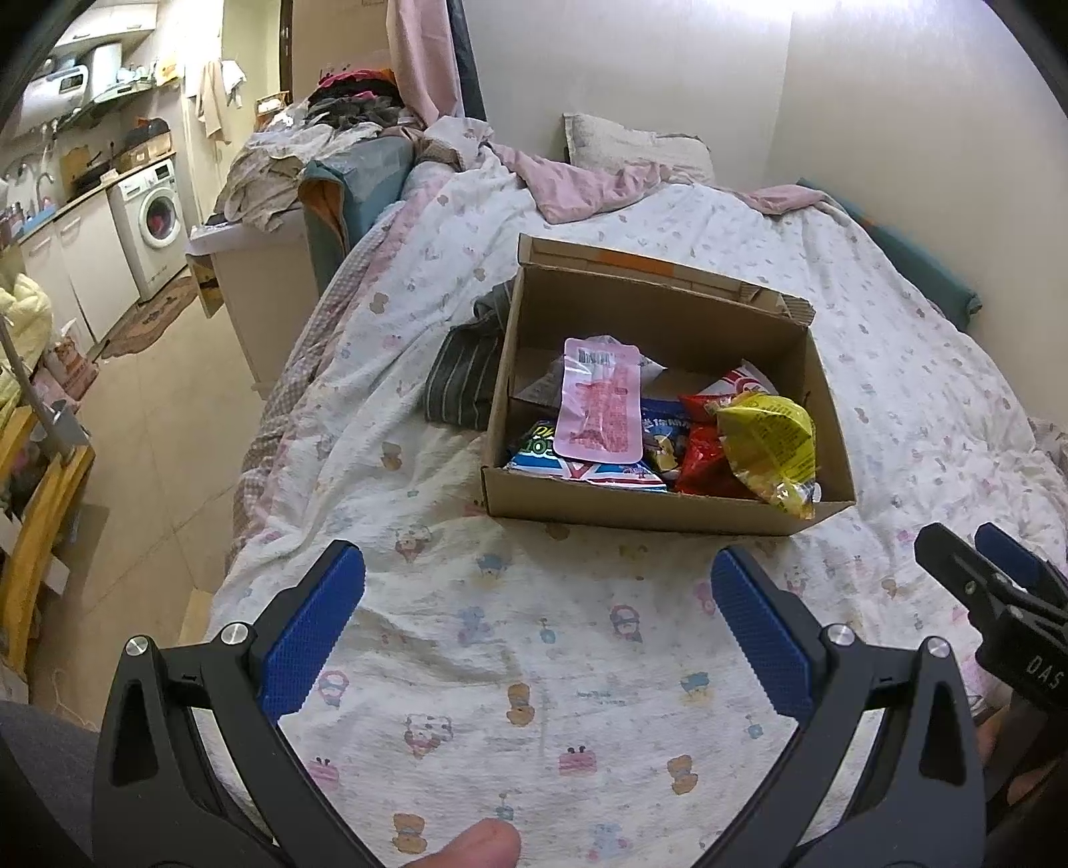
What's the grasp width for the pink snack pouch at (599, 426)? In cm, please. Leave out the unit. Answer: 5.6
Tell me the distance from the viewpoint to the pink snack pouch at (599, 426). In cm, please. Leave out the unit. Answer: 27.9
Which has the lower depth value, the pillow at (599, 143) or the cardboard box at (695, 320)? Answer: cardboard box
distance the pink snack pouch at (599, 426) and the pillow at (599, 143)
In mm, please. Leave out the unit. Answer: 1462
